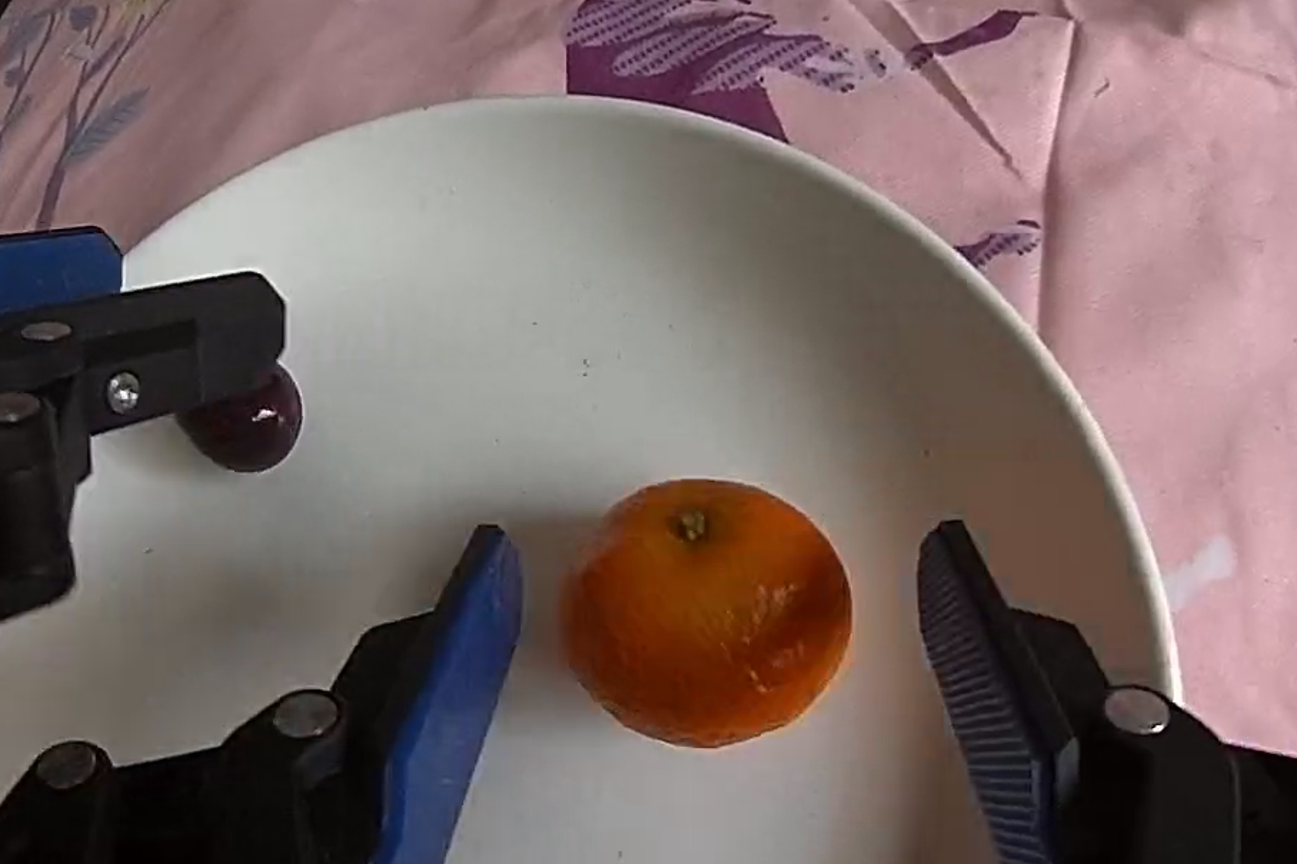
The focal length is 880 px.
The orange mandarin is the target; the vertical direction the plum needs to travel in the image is down.
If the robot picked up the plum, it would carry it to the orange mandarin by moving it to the right in the frame.
